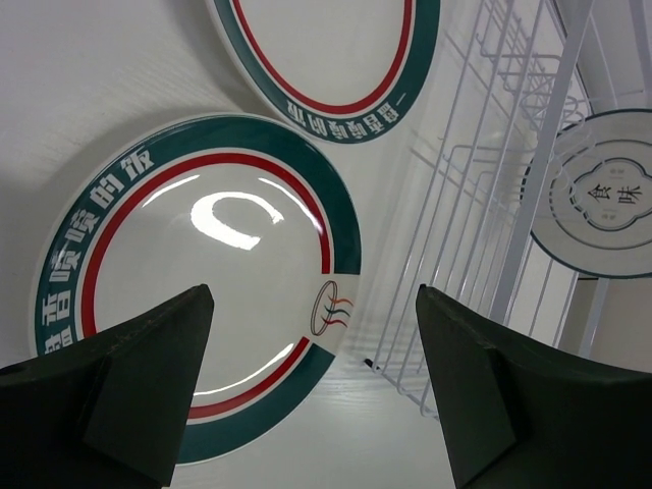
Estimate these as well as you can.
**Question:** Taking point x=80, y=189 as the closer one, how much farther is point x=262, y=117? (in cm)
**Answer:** The gap is 5.7 cm.

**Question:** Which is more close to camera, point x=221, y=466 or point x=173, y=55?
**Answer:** Point x=173, y=55 is closer to the camera.

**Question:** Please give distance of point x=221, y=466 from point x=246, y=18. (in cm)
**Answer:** About 27.5 cm, straight-line.

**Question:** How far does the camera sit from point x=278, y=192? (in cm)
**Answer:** Depth: 25.2 cm.

